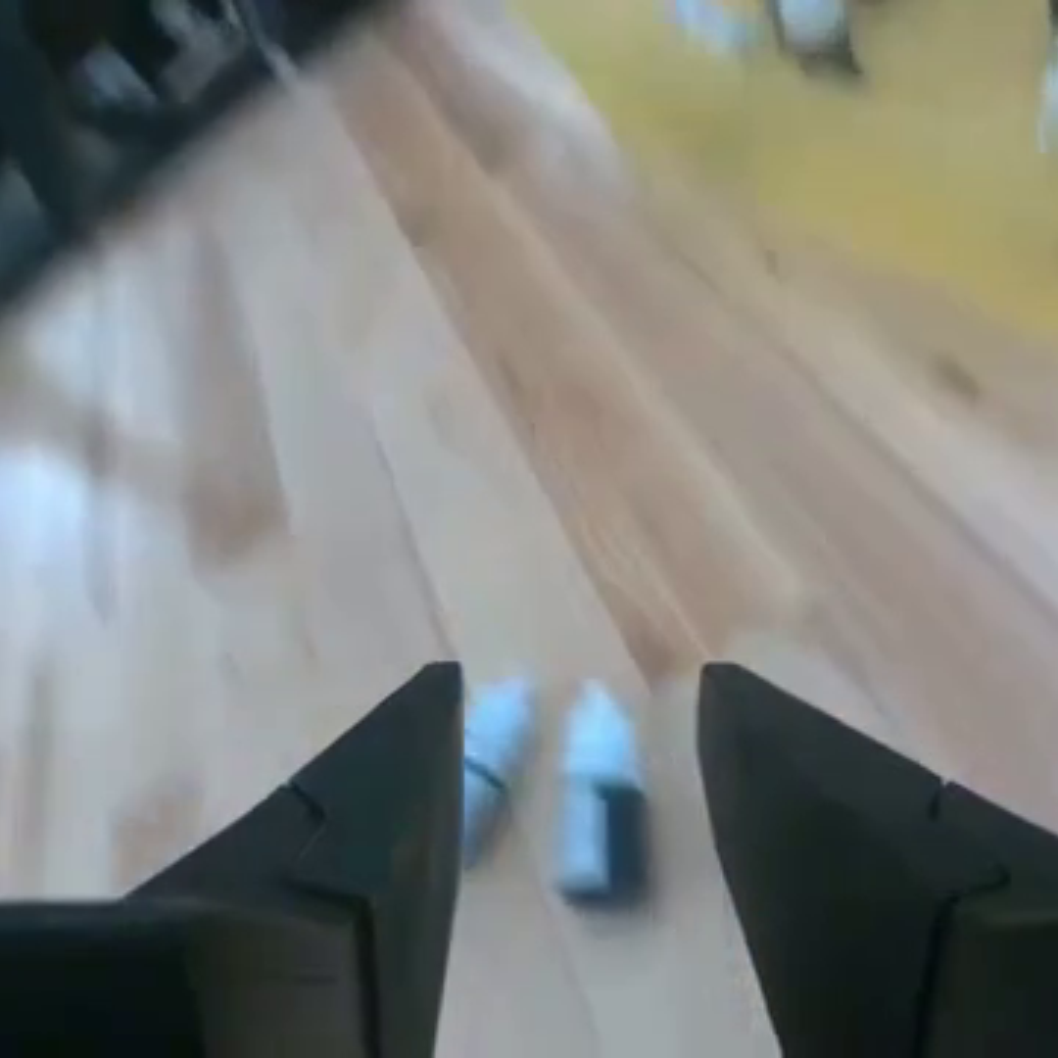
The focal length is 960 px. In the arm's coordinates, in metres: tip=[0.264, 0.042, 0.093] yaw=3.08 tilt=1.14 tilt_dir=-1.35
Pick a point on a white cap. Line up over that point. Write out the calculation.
White cap: pixel (601, 745)
Where the gripper would land: (841, 943)
Gap right in the picture ≈ -0.038 m
Gap up in the picture ≈ 0.044 m
Picture right, in the arm's axes = (cos(yaw), sin(yaw)) = (cos(3.08), sin(3.08)) = (-0.998, 0.062)
Picture up, in the arm's axes = (-sin(yaw), cos(yaw)) = (-0.062, -0.998)
Move = gap right * picture right + gap up * picture up = -0.038 * (-0.998, 0.062) + 0.044 * (-0.062, -0.998) = (0.035, -0.046) m
Goal = tip + move = (0.264, 0.042) + (0.035, -0.046) = (0.299, -0.004) m
Length of the move = sqrt(0.035^2 + (-0.046)^2) = 0.058 m
Already lined up (within 0.02 m)? 0.058 >= 0.02, so no
